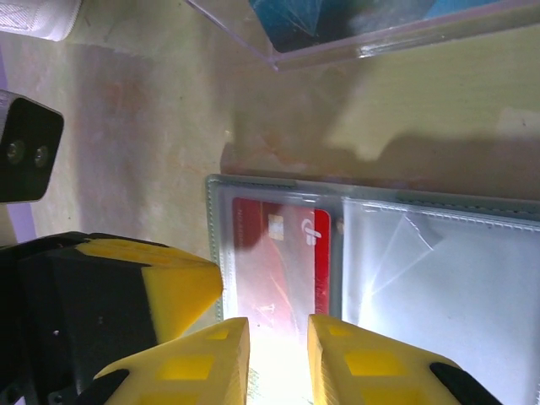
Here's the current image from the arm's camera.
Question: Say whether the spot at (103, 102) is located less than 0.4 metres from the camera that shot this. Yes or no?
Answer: yes

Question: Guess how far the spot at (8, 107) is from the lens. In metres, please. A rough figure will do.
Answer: Estimated at 0.12 metres.

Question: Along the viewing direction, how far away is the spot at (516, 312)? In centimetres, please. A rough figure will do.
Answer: Approximately 9 centimetres.

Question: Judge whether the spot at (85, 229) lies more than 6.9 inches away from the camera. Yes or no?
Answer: yes

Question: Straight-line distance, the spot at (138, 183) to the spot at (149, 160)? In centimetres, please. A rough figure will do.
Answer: Around 3 centimetres.

